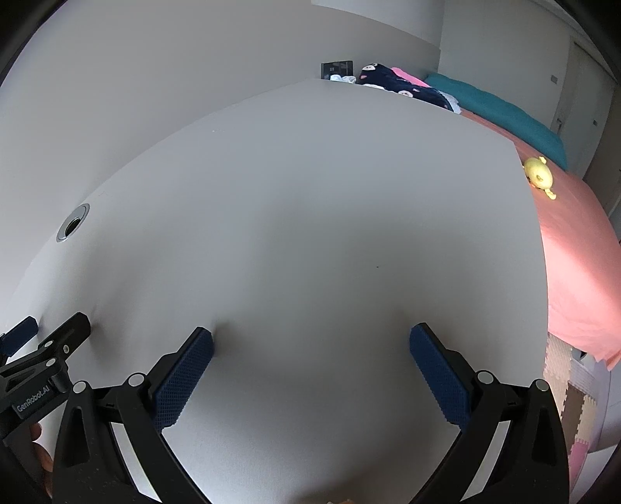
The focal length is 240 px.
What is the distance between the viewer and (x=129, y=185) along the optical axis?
20.3cm

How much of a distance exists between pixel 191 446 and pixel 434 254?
0.17 meters

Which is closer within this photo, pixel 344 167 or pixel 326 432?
pixel 326 432

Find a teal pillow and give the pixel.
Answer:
[500,113]

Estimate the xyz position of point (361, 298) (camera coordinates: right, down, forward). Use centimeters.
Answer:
(2.7, 1.9, 12.1)

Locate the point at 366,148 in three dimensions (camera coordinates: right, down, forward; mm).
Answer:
(56, -113, 214)

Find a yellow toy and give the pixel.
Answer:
(538, 176)

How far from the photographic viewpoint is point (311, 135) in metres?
0.23

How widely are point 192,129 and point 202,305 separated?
0.29 m

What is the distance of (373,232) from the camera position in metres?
0.15

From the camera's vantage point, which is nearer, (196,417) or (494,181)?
(196,417)

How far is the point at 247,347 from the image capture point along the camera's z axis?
106 millimetres

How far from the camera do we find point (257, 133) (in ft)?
0.80

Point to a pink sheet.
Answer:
(574, 252)

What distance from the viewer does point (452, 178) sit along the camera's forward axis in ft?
0.62

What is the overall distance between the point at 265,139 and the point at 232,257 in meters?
0.16

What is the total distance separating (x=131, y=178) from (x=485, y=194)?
1.266 ft

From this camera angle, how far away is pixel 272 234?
0.15m

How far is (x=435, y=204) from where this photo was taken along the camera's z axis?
165mm

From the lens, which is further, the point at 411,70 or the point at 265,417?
the point at 411,70
